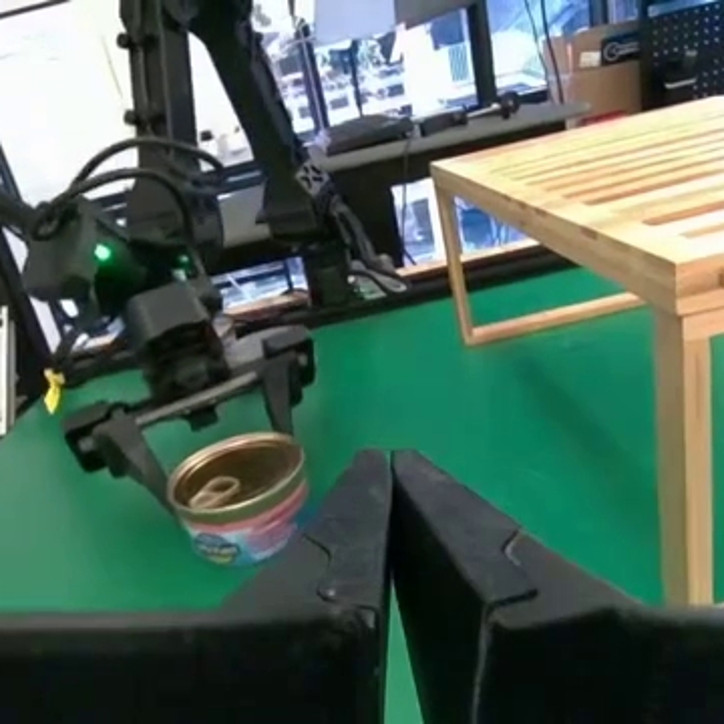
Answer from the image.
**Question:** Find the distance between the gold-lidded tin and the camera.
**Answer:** Approximately 14.7 in.

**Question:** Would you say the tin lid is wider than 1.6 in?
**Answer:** yes

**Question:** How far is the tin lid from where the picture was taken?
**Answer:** The camera is 16.4 in from the tin lid.

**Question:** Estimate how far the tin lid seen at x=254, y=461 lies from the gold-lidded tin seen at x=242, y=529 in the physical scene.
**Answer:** Roughly 2.2 in in a straight line.

